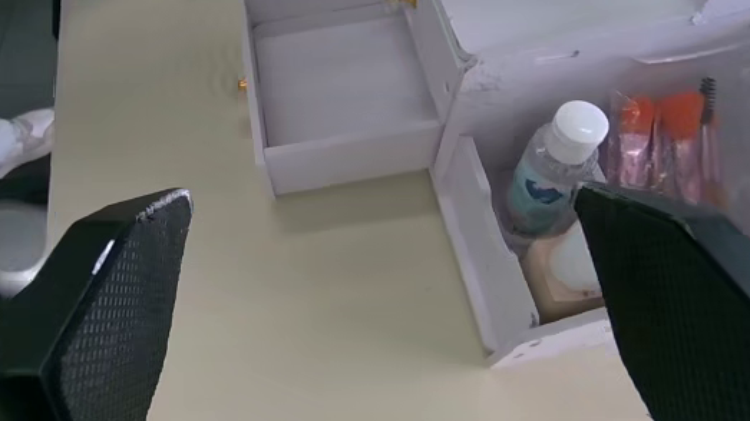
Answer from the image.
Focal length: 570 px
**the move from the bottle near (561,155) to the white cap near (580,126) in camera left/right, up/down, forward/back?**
right: 0.6 cm, up: 1.4 cm, back: 0.6 cm

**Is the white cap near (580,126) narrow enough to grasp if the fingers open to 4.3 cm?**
yep

